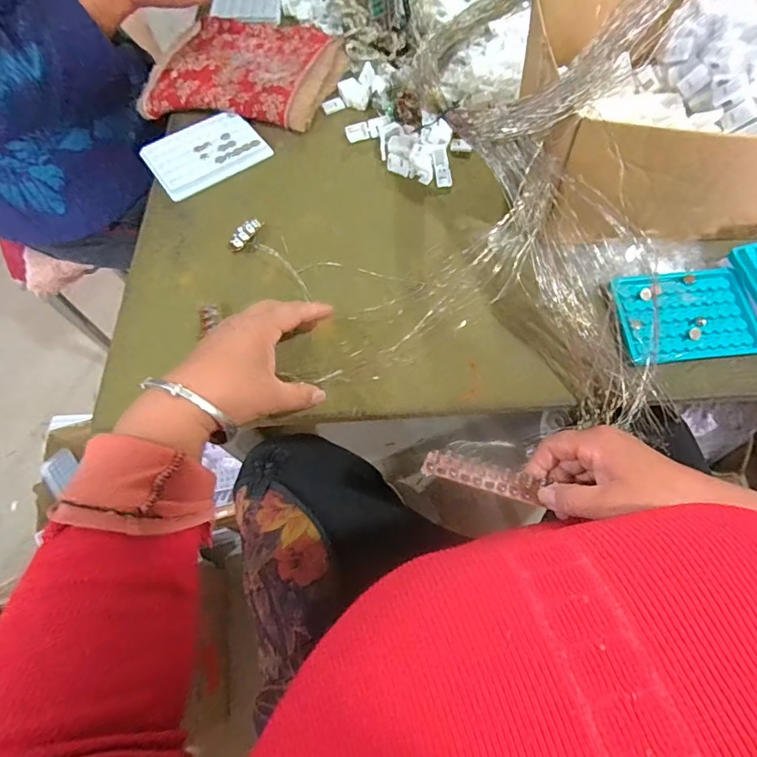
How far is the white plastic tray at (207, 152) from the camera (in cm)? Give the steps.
Endpoints: (155, 179), (255, 130)
Real size: about 13.2 cm
Size in pixels = sqrt((255 - 155)^2 + (179 - 130)^2) = 111 px
Focal length: about 470 px
Depth = focal length * real size / size in pixels = 470 * 13.2 / 111 = 55.9 cm
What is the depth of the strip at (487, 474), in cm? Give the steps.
Endpoints: (424, 459), (537, 491)
Real size: about 9.7 cm
Size in pixels = sqrt((537 - 424)^2 + (491 - 459)^2) = 117 px
Depth = focal length * real size / size in pixels = 470 * 9.7 / 117 = 39.0 cm
